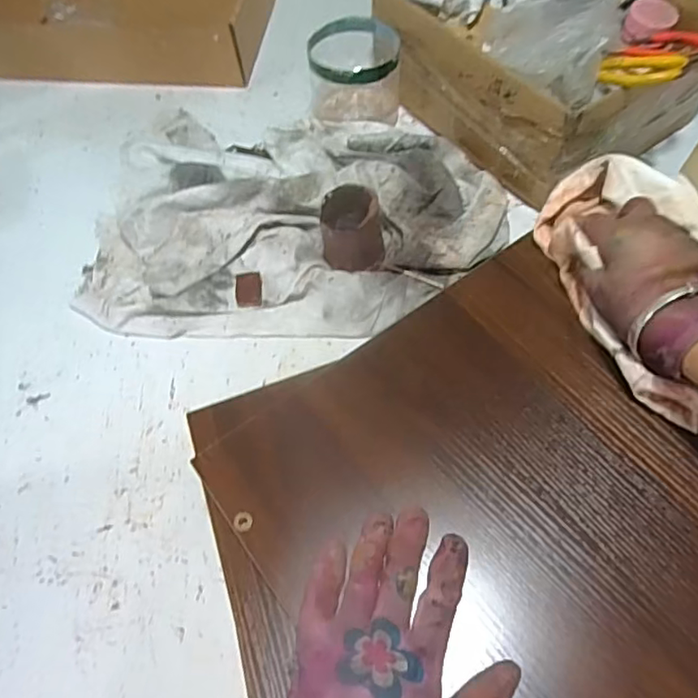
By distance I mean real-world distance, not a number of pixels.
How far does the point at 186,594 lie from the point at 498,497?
0.847 feet

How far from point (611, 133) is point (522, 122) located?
3.71 inches

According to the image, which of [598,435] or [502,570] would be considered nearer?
[502,570]

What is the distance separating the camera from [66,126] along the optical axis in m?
0.759

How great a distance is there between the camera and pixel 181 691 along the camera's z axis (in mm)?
414

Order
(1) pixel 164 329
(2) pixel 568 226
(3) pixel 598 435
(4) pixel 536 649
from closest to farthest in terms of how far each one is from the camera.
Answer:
(4) pixel 536 649 < (3) pixel 598 435 < (2) pixel 568 226 < (1) pixel 164 329

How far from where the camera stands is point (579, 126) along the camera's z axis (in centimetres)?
53.9

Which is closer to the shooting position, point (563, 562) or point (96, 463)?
point (563, 562)

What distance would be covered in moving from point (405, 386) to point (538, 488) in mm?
114

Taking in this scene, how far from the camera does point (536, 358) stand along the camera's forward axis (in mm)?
421

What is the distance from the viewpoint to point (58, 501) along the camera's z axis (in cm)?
50.2

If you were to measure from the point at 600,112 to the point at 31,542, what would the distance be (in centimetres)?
63.2

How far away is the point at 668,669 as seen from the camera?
1.014ft

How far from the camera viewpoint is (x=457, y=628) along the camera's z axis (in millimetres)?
329

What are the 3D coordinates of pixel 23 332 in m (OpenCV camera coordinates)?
(-0.330, -0.016, 0.599)

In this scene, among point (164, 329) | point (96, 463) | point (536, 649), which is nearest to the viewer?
point (536, 649)

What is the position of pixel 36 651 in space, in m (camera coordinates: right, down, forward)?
(-0.239, 0.232, 0.442)

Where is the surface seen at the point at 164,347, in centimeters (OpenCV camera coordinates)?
(-18.2, -0.1, 57.6)

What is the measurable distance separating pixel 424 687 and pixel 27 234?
64.2 cm

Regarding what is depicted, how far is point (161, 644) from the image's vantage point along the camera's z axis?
433mm

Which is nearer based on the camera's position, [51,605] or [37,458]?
[51,605]

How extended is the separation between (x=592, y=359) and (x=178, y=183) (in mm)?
484

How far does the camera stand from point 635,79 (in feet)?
1.771
